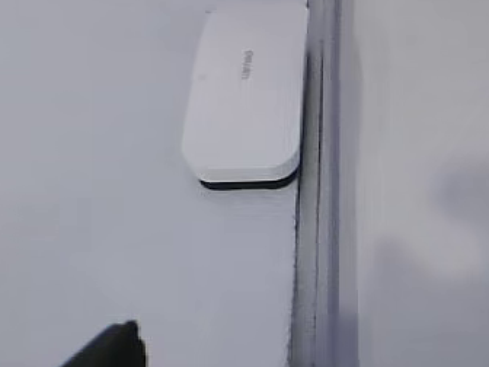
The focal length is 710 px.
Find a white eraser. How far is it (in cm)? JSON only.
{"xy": [242, 137], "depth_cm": 37.2}
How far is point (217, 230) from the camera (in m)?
0.364
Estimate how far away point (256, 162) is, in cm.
36.5
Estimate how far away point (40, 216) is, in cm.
37.7
